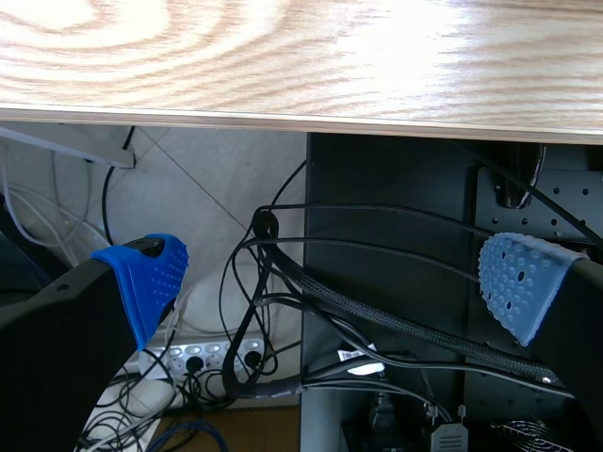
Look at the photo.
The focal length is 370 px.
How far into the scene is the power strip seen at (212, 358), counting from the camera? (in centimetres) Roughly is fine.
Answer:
Approx. 83 centimetres.
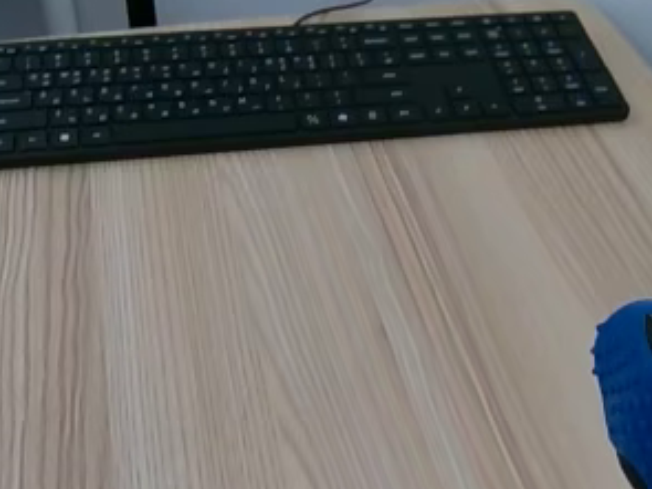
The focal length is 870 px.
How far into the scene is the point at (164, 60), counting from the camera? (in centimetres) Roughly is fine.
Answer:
Approx. 58 centimetres.
